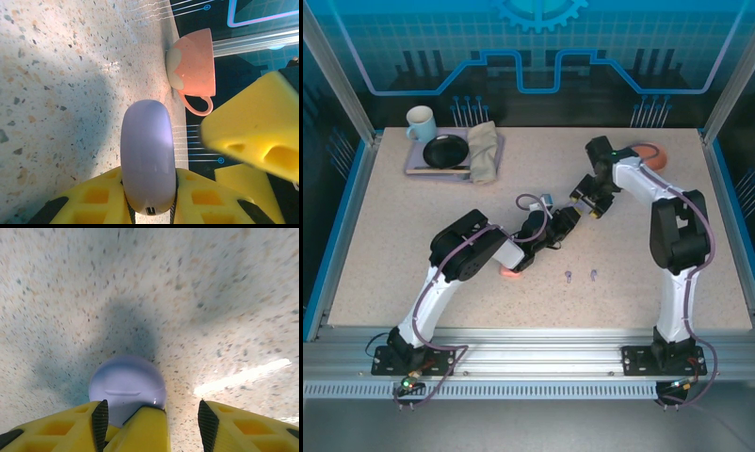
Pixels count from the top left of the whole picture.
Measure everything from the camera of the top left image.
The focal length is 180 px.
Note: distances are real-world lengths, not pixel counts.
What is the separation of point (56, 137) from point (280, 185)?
0.454 feet

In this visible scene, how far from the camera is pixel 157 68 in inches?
10.12

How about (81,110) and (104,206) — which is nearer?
(104,206)

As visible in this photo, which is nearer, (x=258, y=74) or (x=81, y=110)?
(x=81, y=110)

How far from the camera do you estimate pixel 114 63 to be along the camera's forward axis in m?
0.13

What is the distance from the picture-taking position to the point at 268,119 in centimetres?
6.3

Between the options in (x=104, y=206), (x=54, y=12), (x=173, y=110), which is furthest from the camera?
(x=173, y=110)

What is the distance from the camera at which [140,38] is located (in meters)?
0.20

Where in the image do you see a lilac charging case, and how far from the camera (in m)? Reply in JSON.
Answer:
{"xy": [148, 154], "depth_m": 0.062}

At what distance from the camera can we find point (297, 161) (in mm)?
62

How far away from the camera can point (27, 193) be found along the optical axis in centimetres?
6.3

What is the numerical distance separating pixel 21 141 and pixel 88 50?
6.3cm

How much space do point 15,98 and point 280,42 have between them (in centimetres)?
69.3

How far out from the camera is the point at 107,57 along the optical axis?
0.409ft

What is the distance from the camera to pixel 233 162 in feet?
1.75

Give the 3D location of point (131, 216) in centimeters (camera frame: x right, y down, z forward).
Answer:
(-0.7, 4.2, 7.2)

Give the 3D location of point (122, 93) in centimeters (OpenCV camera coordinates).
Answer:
(-2.1, -1.4, 14.3)

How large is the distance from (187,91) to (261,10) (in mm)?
363
